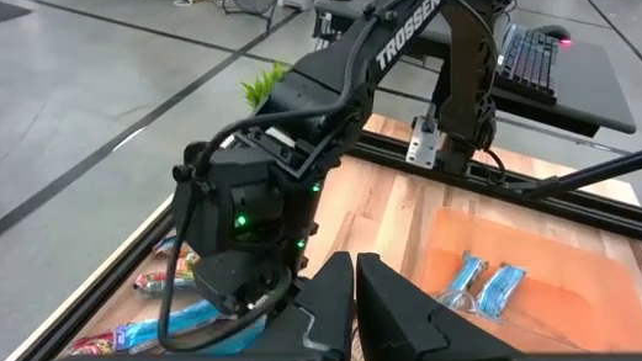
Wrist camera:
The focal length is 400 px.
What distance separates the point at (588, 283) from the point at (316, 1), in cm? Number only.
84.8

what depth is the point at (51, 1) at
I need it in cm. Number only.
336.7

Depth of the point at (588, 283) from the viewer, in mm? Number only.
545

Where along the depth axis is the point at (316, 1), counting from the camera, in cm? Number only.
101.8

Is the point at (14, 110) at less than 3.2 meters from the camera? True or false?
True

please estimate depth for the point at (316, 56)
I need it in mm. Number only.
337

